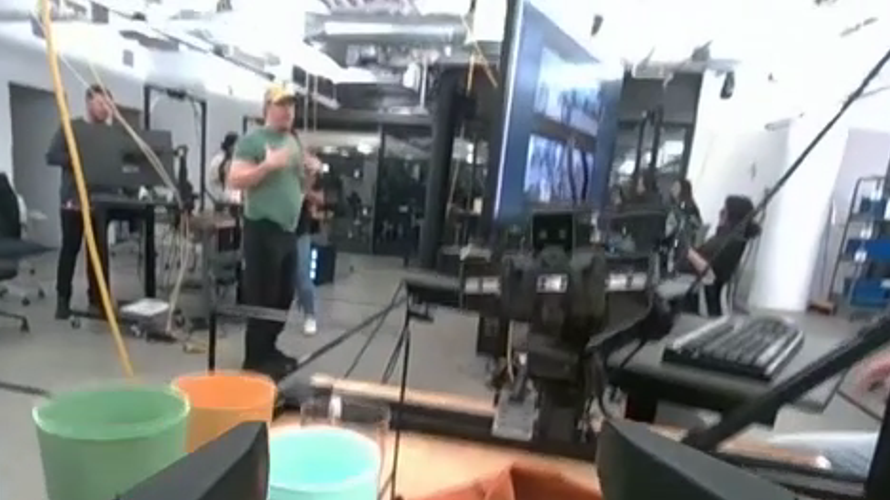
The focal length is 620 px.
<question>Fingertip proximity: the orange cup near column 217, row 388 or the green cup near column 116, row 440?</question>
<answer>the green cup</answer>
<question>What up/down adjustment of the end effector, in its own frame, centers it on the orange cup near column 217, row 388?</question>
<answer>14.5 cm down</answer>
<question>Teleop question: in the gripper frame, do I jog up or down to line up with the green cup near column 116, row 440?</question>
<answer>down</answer>
